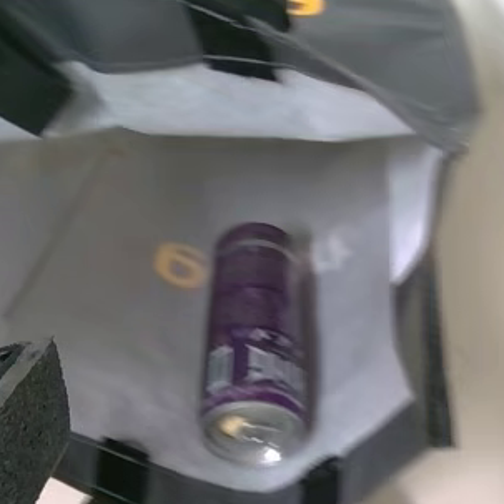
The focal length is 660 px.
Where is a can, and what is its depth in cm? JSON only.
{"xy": [253, 410], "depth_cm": 33.8}
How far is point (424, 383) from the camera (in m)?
0.275
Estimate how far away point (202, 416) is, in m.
0.343
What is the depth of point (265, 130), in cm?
26.0
